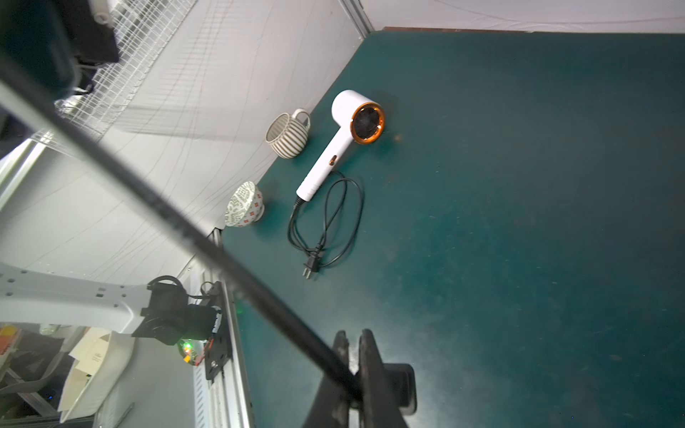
Q1. Judging from the image, how far is the striped mug at (287, 139) from the white hair dryer at (334, 148) in cm?
A1. 17.3 cm.

Q2. Find the true width of the striped mug. Measure in cm.
A2. 11.1 cm.

Q3. I need to know which is nearer the camera, the white hair dryer or the striped mug.
A3. The white hair dryer.

